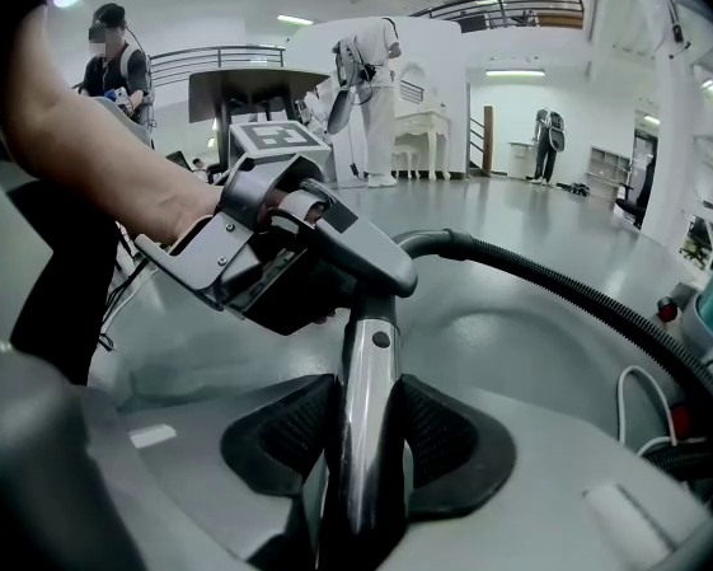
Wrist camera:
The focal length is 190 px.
Prompt: closest to cam between pixel <432, 319> and the shiny wand at <365, 370>?
Response: The shiny wand at <365, 370>

Prompt: How far into the scene is pixel <313, 216>, counting from the camera in centimetres? No need to be exact. Don't use digits.
Response: Twelve centimetres

Prompt: How far does pixel <524, 413> lie from the point of view of this shot in centimetres? No need to be exact. Don't use digits.
Response: Fourteen centimetres

Prompt: Which sits further from the lens, pixel <251, 350> or pixel <314, 271>?
Response: Pixel <251, 350>

Prompt: Quick one: depth of pixel <519, 157> in centimetres? No need to be exact. Don't use digits.
Response: Two hundred seventy-six centimetres

Prompt: What distance is pixel <361, 276> from the camera at in centimetres? No need to be exact. Don't use digits.
Response: Thirteen centimetres

